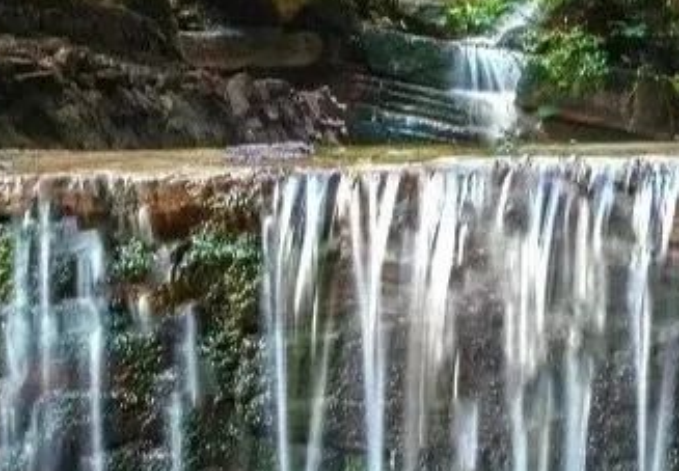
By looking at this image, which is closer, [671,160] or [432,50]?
[671,160]

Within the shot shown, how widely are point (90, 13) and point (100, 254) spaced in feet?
15.7

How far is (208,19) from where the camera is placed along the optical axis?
39.8ft

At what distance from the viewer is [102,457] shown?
5020 mm

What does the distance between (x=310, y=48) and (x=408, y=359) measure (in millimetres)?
7645

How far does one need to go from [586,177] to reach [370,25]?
28.2 ft

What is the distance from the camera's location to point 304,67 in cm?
1228

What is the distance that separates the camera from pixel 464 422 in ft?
16.2

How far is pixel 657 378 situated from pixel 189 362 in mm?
1633

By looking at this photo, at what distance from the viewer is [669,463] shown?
479cm

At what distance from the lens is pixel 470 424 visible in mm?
4927

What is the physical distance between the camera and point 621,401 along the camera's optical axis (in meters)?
4.84

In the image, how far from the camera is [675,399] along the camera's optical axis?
4807 millimetres

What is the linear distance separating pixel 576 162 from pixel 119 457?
1.93 m

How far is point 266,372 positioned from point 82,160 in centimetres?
177

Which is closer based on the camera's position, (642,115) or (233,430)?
(233,430)

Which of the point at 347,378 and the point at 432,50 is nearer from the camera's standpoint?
the point at 347,378

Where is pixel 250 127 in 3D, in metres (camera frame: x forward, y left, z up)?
(9.68, 0.62, 0.75)

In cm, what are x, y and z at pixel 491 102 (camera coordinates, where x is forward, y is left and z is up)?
(1231, -134, 117)

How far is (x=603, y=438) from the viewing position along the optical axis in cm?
485

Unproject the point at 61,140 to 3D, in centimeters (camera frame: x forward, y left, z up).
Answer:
(771, 153, 53)
